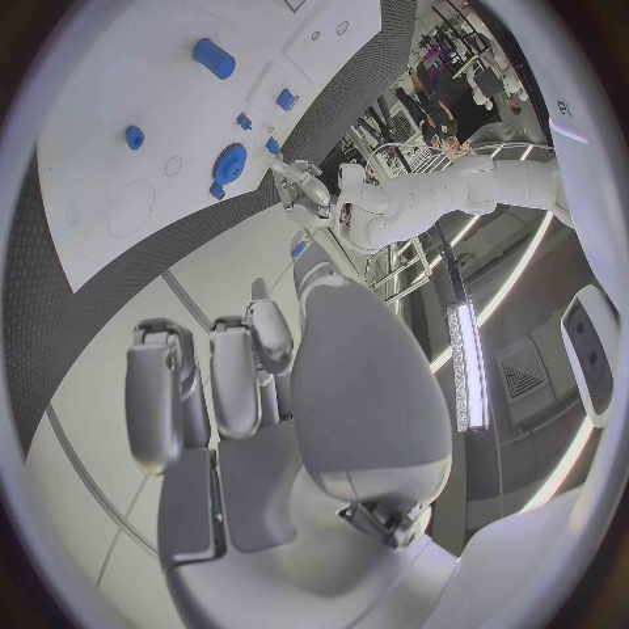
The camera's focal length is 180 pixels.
### Guess how far point column 430, row 316 is from the lens. (in inches) Digits only.
105.5

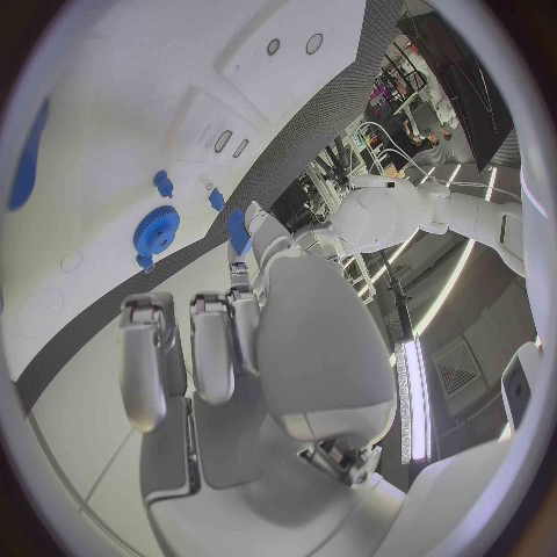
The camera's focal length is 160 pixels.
### Guess how far point column 297, row 128 is from the lens. (in inches) Digits only.
9.7

